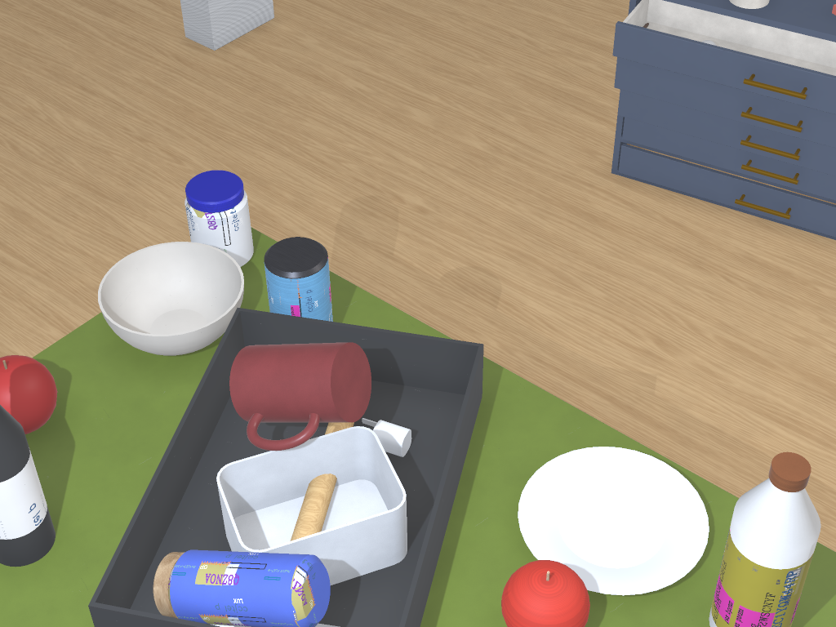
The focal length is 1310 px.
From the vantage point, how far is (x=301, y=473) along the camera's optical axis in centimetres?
123.2

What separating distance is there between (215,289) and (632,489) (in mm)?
516

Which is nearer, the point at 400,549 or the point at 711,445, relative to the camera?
the point at 400,549

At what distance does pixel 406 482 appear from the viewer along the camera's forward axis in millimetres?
1269

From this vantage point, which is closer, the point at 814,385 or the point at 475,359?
the point at 475,359

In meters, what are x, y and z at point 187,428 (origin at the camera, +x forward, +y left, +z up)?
(1.243, 0.220, -0.109)

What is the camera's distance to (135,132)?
3.40 metres

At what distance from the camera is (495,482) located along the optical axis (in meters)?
1.27

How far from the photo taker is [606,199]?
3165 millimetres

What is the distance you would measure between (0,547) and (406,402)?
420 millimetres

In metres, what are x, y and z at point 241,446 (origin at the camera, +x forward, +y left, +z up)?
(1.307, 0.177, -0.133)

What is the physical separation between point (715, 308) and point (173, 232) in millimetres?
1264

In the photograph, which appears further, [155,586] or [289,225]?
[289,225]

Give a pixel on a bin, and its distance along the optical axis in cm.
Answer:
(356, 495), 125.4 cm

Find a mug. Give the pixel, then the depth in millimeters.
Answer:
[299,387], 1190 millimeters

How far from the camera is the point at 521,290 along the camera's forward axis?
2918 mm

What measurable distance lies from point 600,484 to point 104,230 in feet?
6.83

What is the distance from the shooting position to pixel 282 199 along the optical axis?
317.9 centimetres

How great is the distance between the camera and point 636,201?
3.16m
